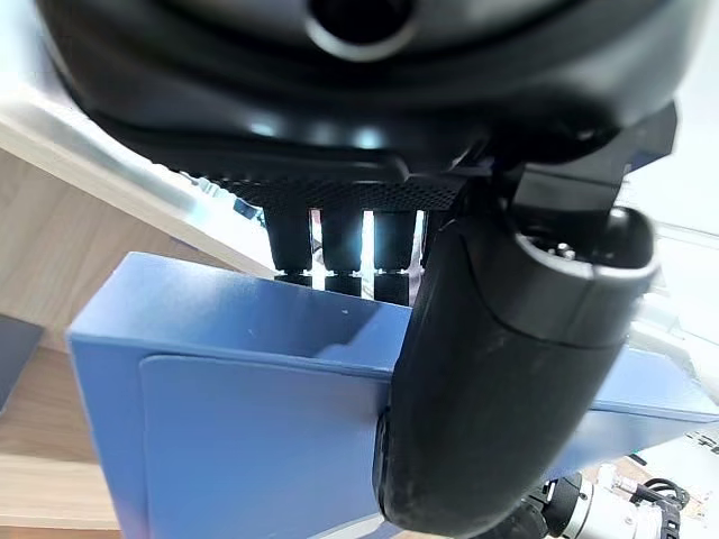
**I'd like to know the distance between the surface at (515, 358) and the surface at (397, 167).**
Somewhere around 1.7 inches.

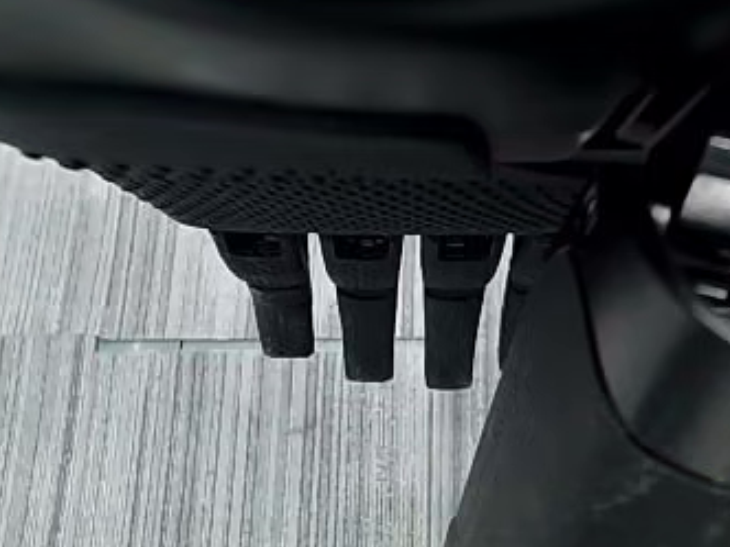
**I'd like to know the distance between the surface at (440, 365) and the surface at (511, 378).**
Somewhere around 5.0 inches.

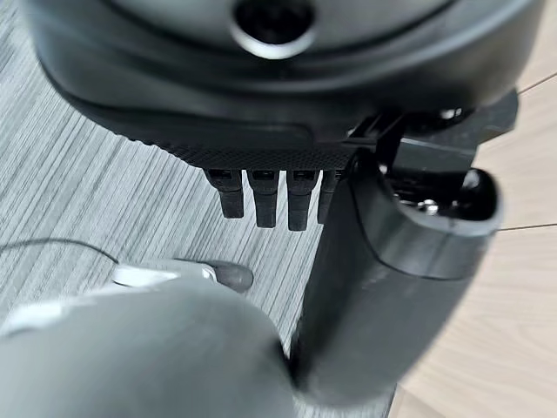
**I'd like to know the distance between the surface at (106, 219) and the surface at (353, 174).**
Somewhere around 23.9 inches.

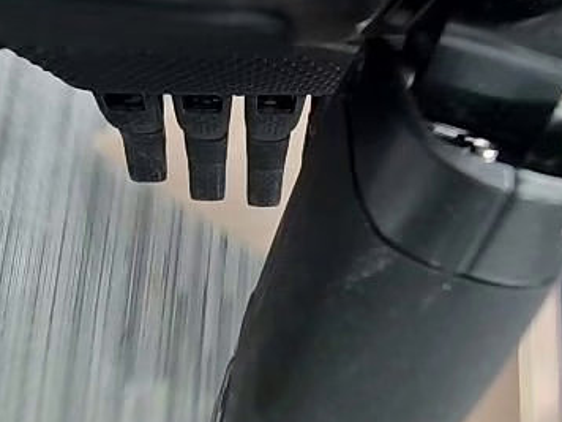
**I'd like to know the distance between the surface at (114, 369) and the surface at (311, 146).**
Somewhere around 25.6 inches.

